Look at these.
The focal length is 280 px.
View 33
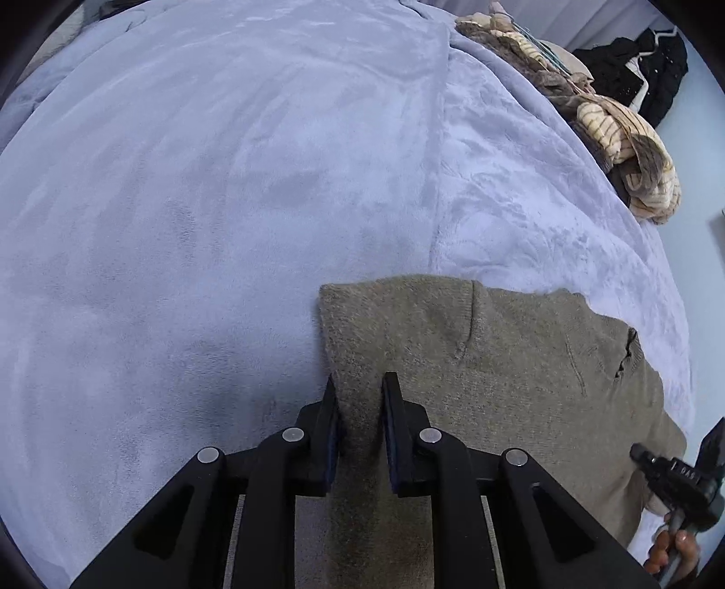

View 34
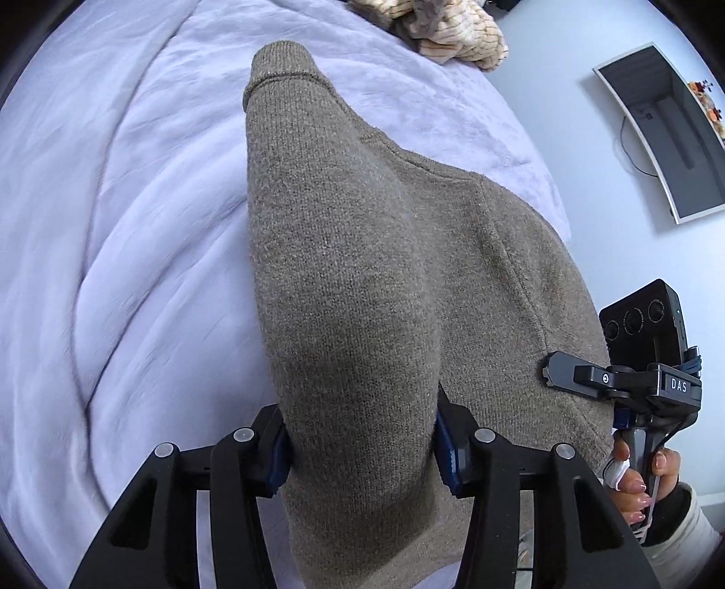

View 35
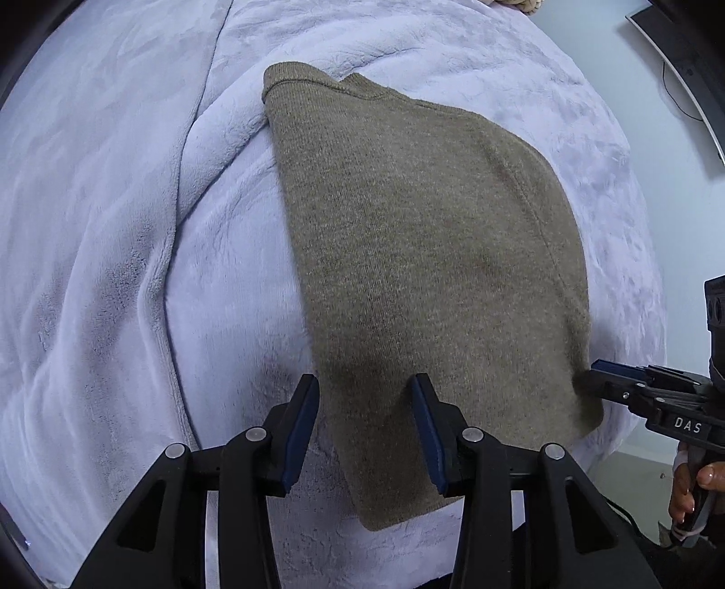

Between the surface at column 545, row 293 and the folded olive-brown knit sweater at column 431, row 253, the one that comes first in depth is the folded olive-brown knit sweater at column 431, row 253.
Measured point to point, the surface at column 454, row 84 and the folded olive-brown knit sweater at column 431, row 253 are 0.23 metres apart.
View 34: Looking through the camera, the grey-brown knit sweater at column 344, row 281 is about 0.07 metres away.
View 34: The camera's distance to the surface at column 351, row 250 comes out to 0.07 metres.
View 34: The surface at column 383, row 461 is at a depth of 0.07 metres.
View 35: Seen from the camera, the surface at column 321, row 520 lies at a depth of 0.14 metres.
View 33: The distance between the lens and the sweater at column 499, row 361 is 0.13 metres.
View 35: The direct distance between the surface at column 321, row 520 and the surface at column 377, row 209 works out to 0.19 metres.
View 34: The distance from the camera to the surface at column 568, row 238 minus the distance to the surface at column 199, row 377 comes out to 0.23 metres.
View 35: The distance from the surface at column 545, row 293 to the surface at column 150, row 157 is 0.29 metres.
